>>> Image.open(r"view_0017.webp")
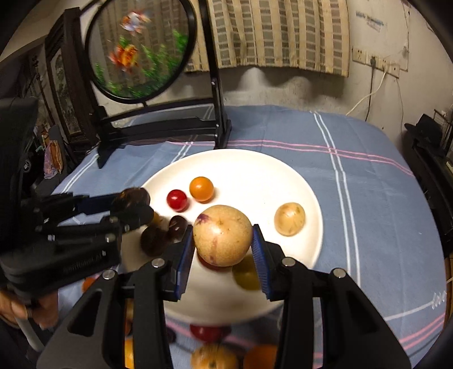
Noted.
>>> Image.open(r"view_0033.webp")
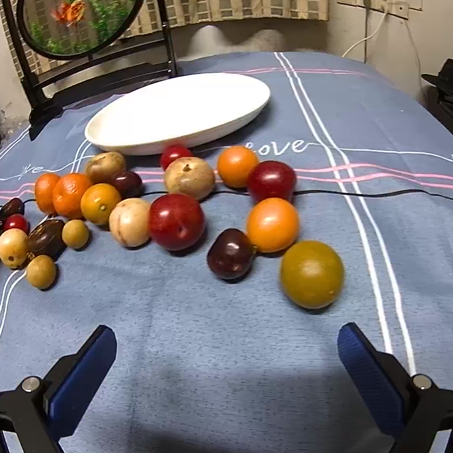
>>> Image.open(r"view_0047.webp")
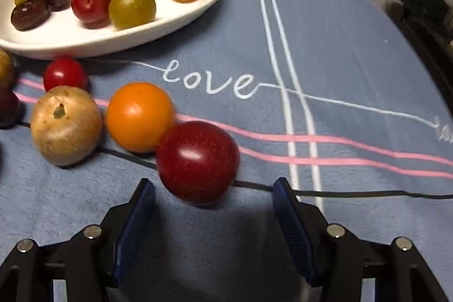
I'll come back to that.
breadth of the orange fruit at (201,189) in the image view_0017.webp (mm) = 38
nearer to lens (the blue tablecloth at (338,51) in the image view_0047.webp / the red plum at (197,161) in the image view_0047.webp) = red plum
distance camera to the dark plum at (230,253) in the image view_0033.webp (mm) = 161
